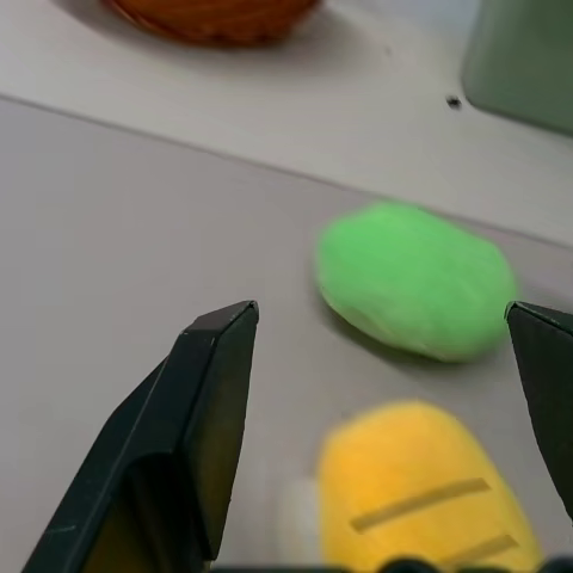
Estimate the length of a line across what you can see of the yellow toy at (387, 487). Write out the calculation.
Real span ≈ 6.5 cm
Edge pixels: (316, 487), (507, 487)
Span in pixels = 507 − 316 = 191 px
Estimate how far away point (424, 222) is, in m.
0.228
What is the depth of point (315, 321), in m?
0.229
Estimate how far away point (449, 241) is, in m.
0.222
